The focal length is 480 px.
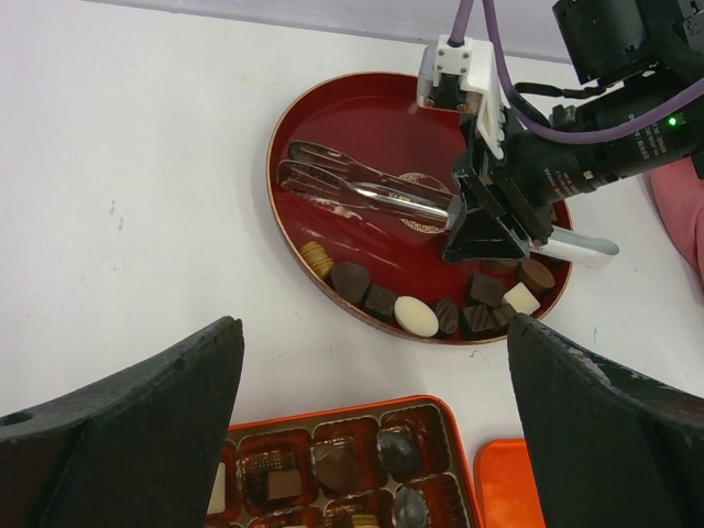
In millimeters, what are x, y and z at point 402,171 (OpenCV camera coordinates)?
(50, -91, 467)

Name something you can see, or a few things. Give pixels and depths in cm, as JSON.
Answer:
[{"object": "chocolate", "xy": [416, 316], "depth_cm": 37.4}, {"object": "red plate", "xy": [367, 121], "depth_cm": 48.7}]

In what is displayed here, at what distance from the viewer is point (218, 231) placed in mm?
386

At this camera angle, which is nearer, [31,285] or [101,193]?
[31,285]

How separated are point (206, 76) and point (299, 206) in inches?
6.68

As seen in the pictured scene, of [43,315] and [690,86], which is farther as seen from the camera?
[43,315]

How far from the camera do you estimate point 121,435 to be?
0.080m

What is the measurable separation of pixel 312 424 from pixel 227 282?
0.448ft

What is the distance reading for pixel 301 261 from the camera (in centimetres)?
36.4

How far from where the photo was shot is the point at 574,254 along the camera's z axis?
1.315 ft

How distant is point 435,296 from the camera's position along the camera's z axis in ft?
1.319

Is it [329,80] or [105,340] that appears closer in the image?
[105,340]

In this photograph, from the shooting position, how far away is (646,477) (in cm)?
6.9

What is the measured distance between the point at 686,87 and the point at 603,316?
253mm

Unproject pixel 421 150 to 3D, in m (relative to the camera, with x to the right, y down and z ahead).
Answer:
(0.073, -0.118, 0.488)

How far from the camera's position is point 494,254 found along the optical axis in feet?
1.254

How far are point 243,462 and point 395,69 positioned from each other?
17.51 inches

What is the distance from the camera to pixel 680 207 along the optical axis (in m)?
0.526
